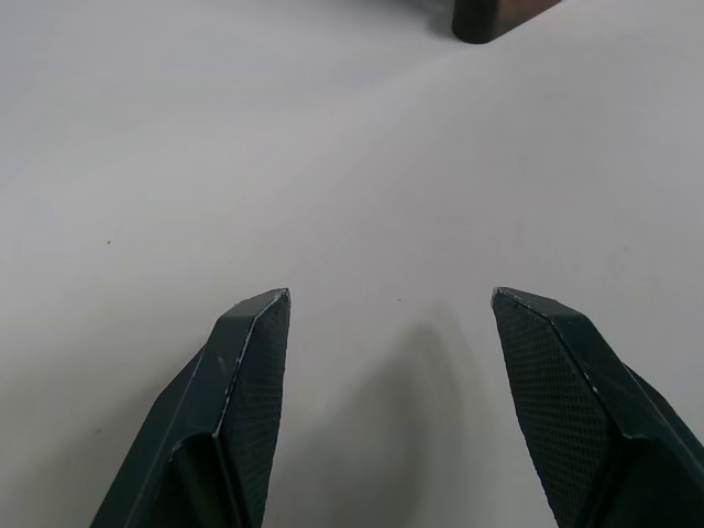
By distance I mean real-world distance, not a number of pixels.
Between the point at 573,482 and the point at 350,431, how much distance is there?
47mm

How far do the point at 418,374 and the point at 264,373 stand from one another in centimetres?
4.3

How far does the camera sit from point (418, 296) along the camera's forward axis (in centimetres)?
12.1

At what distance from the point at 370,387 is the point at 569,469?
48 mm

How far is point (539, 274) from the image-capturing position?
124 millimetres

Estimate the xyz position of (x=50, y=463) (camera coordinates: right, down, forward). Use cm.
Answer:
(-6.4, 4.2, 9.1)

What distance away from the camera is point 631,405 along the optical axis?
0.060 meters

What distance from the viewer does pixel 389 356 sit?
4.37 inches

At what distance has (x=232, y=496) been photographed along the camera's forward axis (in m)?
0.062

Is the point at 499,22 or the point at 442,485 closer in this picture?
the point at 442,485

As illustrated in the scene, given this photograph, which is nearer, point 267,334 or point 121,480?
point 121,480

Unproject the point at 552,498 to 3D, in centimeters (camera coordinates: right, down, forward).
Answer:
(3.5, 4.1, 7.5)

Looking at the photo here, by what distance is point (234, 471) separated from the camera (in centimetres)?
6.1

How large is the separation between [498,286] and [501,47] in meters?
0.132

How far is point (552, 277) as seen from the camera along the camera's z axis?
0.124 m

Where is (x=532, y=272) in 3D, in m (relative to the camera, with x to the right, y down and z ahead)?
(0.052, 0.002, 0.125)

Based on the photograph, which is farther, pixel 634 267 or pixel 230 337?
pixel 634 267

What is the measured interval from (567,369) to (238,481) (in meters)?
0.053

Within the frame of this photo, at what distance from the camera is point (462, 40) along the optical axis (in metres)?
0.201

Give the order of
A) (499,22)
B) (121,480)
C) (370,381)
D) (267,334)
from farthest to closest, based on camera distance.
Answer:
(499,22) → (370,381) → (267,334) → (121,480)

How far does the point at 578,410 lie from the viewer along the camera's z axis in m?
0.066

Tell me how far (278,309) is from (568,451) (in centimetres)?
6.2

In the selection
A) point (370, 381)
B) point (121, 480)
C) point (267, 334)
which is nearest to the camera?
point (121, 480)
